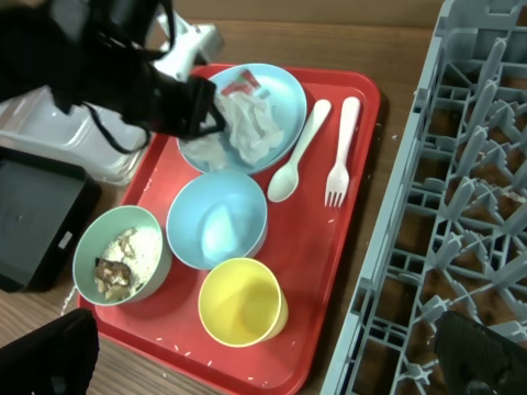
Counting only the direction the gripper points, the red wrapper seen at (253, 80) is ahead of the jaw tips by 45 cm.
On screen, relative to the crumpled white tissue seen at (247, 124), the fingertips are lower.
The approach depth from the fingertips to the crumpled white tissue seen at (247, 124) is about 38 cm.
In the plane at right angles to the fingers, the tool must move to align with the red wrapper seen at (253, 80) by 2 cm left and 1 cm up.
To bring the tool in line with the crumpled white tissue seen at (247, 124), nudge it left.
